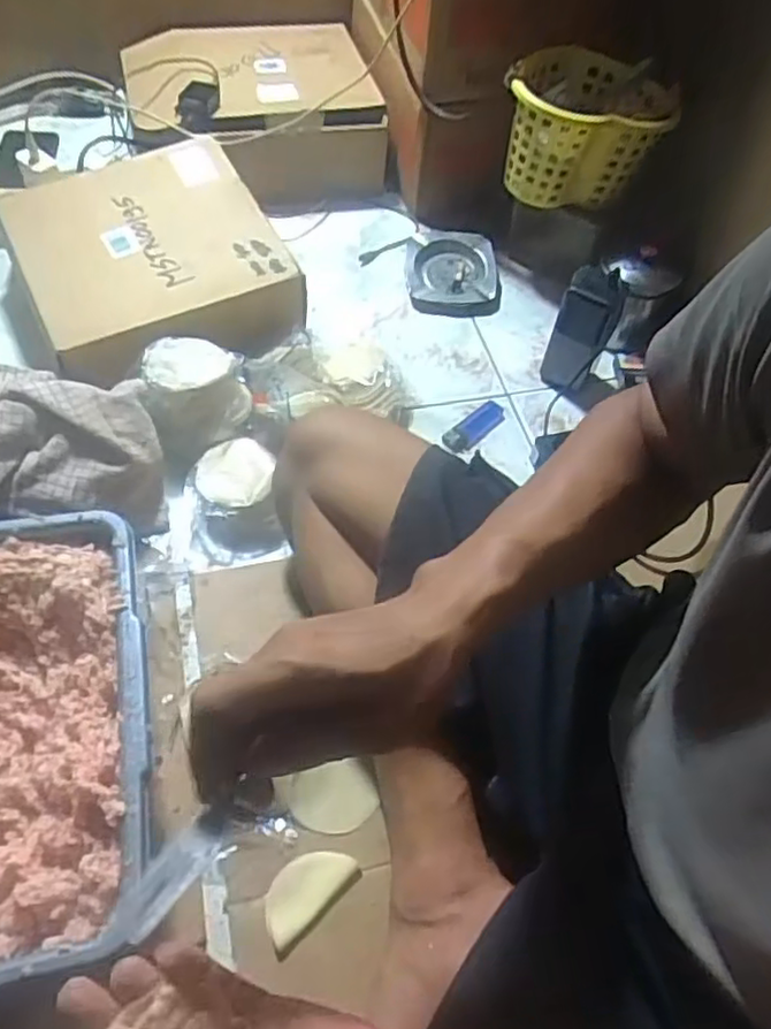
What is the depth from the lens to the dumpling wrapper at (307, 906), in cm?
54.7
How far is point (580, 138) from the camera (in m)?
0.795
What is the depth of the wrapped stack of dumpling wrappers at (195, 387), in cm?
73.1
